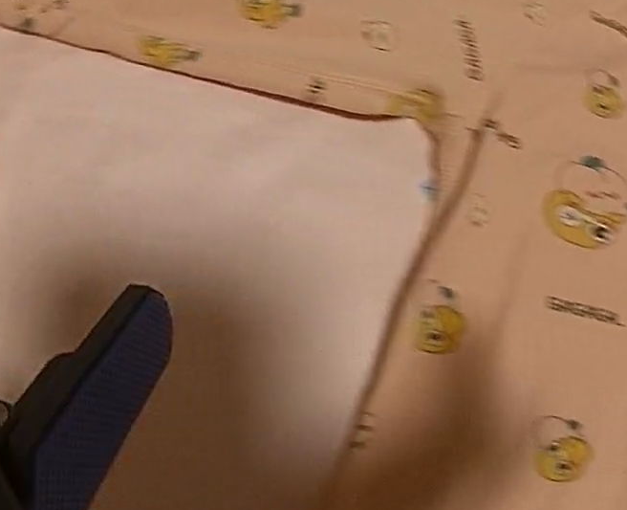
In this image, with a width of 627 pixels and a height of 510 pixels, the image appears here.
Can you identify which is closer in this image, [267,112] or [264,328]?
[264,328]

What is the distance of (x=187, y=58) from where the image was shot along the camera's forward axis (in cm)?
20.6

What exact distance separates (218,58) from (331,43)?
46mm

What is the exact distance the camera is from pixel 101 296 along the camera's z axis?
0.587 ft

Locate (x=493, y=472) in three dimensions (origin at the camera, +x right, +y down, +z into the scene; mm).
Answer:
(56, 75, 181)

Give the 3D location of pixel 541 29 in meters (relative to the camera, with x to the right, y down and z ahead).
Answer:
(0.106, -0.104, 0.245)

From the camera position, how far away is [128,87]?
203 millimetres

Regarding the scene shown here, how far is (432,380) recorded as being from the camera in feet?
0.619

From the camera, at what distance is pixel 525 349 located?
0.198 meters

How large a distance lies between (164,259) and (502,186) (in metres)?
0.127

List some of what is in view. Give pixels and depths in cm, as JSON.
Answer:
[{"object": "bed", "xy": [58, 224], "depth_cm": 18.2}]

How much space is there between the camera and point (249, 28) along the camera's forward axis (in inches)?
8.47

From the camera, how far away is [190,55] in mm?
207

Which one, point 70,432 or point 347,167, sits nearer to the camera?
point 70,432

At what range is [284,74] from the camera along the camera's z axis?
0.695ft

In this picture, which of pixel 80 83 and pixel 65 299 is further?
pixel 80 83

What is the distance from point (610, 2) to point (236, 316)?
245 millimetres

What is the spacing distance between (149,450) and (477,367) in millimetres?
109
